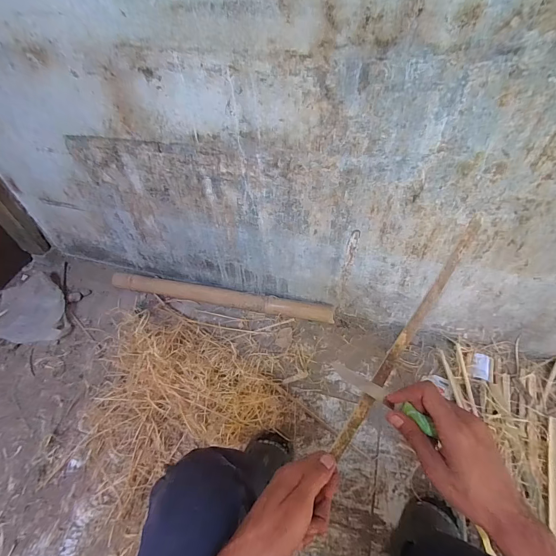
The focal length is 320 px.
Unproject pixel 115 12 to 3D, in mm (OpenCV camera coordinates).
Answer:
(-329, -537, 640)

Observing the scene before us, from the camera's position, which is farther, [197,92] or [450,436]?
[197,92]

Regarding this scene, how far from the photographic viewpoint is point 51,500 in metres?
0.88

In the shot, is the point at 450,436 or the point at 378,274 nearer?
the point at 450,436

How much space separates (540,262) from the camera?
2.598 feet

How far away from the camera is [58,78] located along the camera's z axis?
78.8 cm

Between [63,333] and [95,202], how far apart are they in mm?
509

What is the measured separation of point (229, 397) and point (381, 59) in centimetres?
88.3

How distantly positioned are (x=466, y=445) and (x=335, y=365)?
29.80 inches

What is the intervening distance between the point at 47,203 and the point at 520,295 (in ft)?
5.35

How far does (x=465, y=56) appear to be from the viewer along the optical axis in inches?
21.15

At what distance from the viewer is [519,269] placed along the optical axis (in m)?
0.82

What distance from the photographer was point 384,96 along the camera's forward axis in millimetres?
615

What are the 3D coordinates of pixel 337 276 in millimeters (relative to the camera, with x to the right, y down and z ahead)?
(196, -3, 1048)

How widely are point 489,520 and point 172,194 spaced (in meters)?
0.99

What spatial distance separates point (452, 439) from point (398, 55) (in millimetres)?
608

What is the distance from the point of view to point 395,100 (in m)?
0.61

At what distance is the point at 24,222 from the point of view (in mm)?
1320

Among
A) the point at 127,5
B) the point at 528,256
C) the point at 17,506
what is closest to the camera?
the point at 127,5

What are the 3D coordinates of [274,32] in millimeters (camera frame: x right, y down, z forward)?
(-7, -458, 590)

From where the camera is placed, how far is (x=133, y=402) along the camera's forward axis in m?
0.95

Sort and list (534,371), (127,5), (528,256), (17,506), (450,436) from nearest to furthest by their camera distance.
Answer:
(450,436) → (127,5) → (528,256) → (17,506) → (534,371)

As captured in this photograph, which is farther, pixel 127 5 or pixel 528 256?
pixel 528 256
